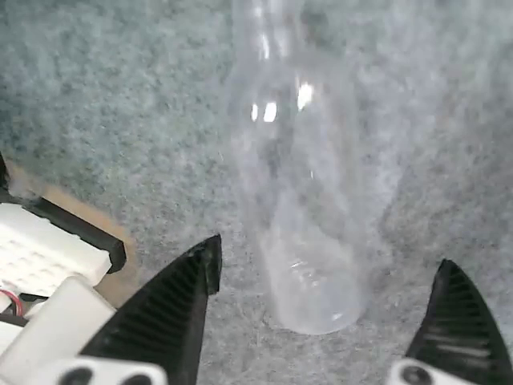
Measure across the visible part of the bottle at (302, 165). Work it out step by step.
Real size ≈ 4.9 cm
Opposite edges: (236, 169), (357, 162)
Size in pixels = √((357 - 236)² + (169 - 162)²) = 121 px
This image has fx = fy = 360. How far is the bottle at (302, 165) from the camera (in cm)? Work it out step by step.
Distance from the camera = focal length × real size / size in pixels = 360 × 4.9 / 121 = 14.6 cm
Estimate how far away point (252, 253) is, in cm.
17.2
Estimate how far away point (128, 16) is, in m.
0.125
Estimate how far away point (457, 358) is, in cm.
7.8
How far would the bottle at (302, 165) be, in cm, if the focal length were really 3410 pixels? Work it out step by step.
Distance from the camera = focal length × real size / size in pixels = 3410 × 4.9 / 121 = 138.1 cm
